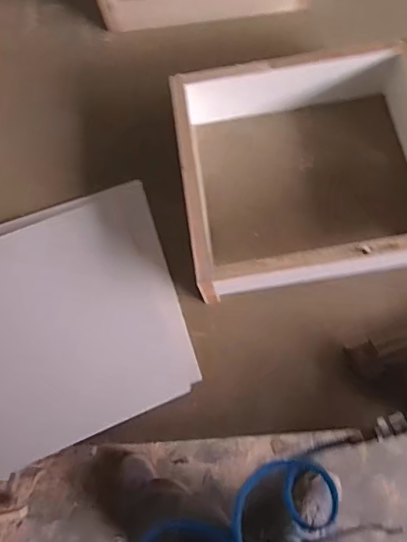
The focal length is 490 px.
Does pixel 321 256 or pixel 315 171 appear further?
pixel 315 171

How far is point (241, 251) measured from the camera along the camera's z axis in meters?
0.680

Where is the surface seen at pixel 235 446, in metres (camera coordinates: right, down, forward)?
(0.088, 0.460, 1.350)

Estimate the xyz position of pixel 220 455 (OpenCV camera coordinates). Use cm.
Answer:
(4.8, 48.0, 134.8)

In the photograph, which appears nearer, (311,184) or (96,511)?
(311,184)

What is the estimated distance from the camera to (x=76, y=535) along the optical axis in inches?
51.99

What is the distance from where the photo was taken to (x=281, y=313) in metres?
0.671

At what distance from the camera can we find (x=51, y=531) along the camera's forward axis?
1.321 meters

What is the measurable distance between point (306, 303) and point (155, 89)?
430 millimetres

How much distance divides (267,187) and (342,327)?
0.729 feet

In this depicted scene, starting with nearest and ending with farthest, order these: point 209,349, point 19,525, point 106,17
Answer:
1. point 209,349
2. point 106,17
3. point 19,525

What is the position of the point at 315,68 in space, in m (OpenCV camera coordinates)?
(0.156, -0.281, 0.642)

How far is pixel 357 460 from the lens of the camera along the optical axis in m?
1.291

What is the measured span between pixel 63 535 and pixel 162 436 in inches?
35.56

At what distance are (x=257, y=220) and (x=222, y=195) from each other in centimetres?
6.3

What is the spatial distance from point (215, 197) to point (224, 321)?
0.175 meters

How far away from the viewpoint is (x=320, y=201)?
68.9cm

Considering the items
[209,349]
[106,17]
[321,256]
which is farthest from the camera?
[106,17]

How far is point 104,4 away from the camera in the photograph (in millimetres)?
744

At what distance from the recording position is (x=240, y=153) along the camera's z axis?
70.8 centimetres

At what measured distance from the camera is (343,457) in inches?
50.74

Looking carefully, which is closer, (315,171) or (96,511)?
(315,171)

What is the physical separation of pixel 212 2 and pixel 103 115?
25.9 centimetres
